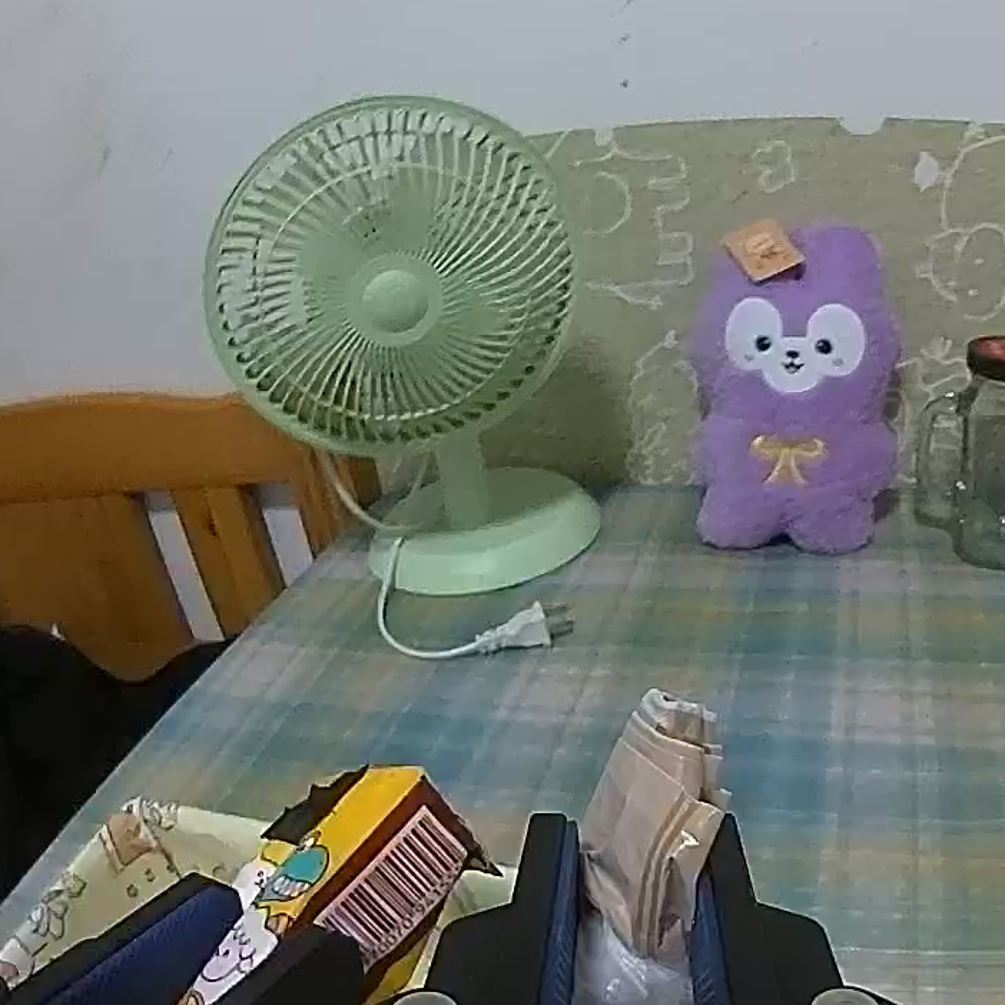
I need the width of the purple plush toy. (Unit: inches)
about 4.9 inches
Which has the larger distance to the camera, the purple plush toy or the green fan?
the purple plush toy
